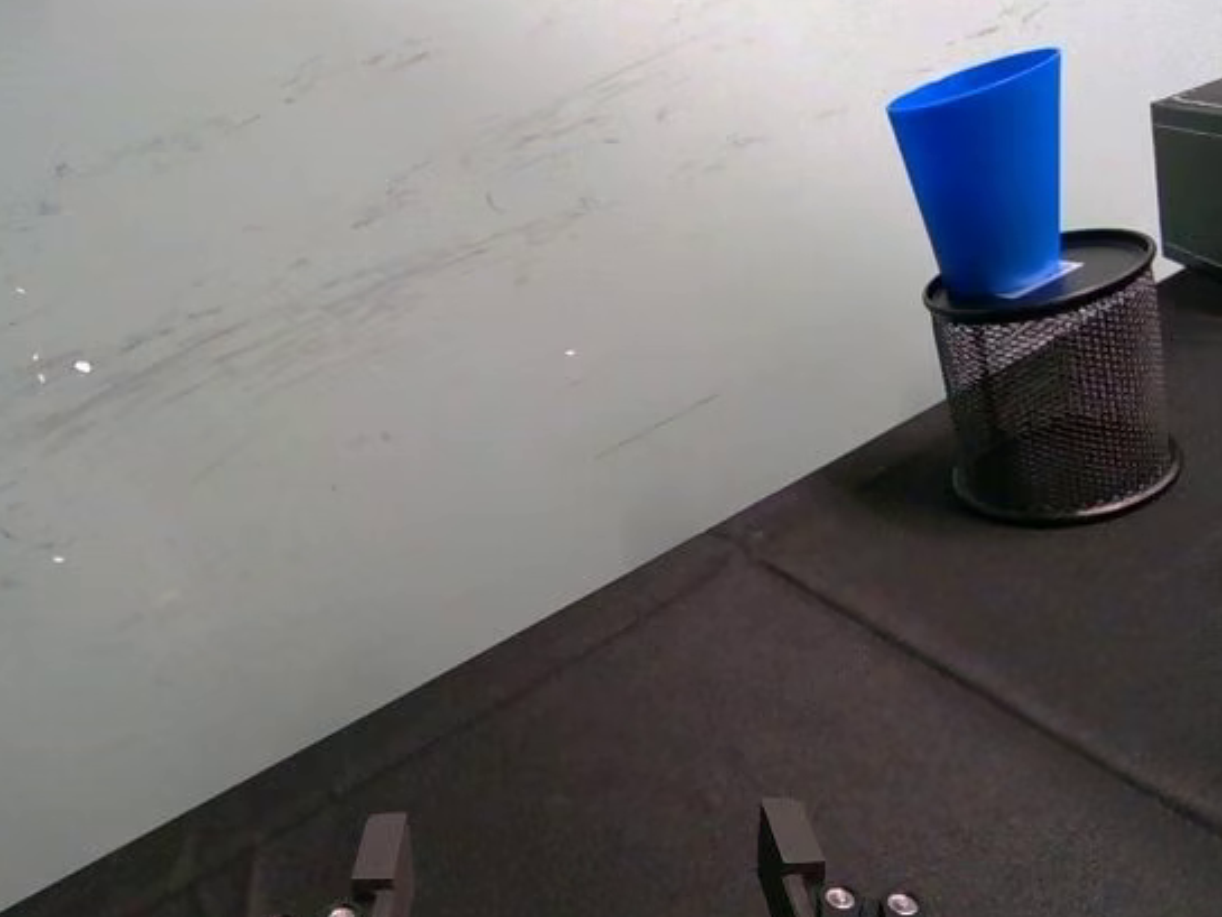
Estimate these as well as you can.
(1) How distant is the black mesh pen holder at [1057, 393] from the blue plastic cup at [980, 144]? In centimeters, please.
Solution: 10.0 centimeters.
